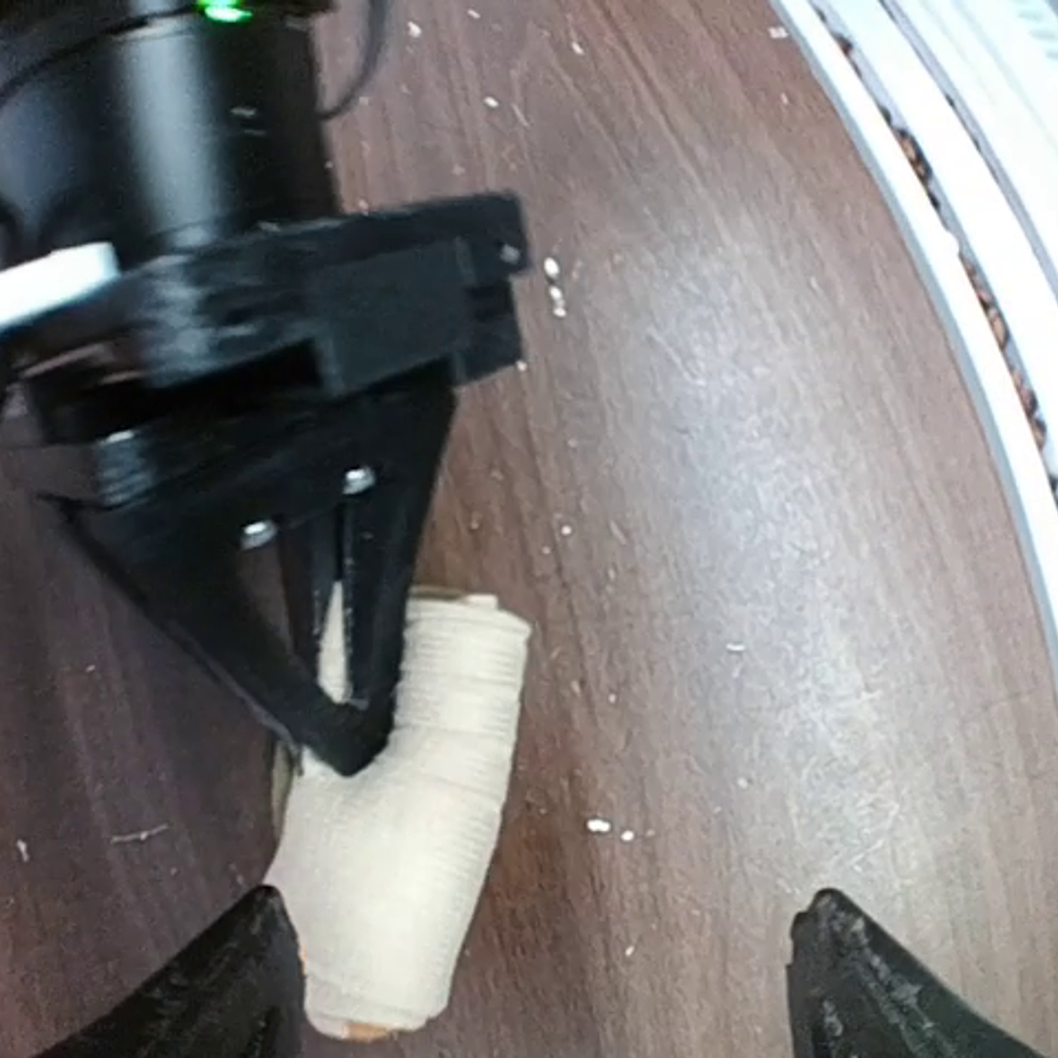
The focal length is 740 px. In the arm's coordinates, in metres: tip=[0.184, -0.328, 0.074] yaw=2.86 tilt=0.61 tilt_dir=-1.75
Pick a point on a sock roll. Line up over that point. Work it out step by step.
Sock roll: pixel (404, 851)
Going straight down, the gripper lands at: (567, 837)
Offset right in the picture ≈ -0.029 m
Offset up in the picture ≈ 0.003 m
Picture right, in the arm's axes = (cos(yaw), sin(yaw)) = (cos(2.86), sin(2.86)) = (-0.961, 0.278)
Picture up, in the arm's axes = (-sin(yaw), cos(yaw)) = (-0.278, -0.961)
Move = offset right · picture right + offset up · picture up = -0.029 · (-0.961, 0.278) + 0.003 · (-0.278, -0.961) = (0.027, -0.011) m
Target = tip + move = (0.184, -0.328) + (0.027, -0.011) = (0.211, -0.339) m
Distance to move = √(0.027² + (-0.011)²) = 0.029 m
Lined up to begin with (within 0.02 m)? 0.029 ≥ 0.02, so no
